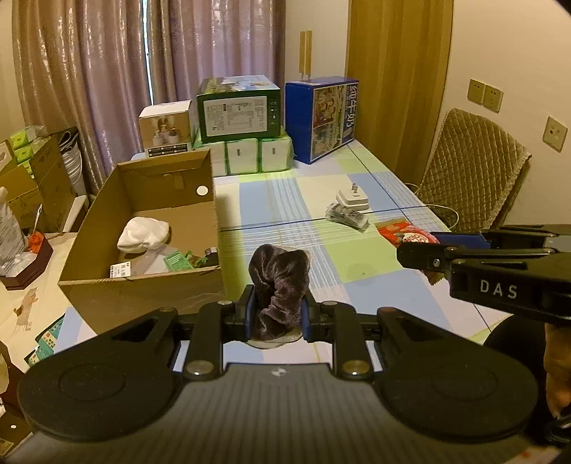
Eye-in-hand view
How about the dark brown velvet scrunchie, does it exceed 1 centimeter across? Yes
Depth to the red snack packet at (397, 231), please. 19.6 centimeters
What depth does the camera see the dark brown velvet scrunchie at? 14.3 centimeters
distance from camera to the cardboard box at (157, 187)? 54.0 centimeters
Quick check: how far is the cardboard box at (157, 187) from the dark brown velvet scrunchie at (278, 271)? 49.0 centimeters
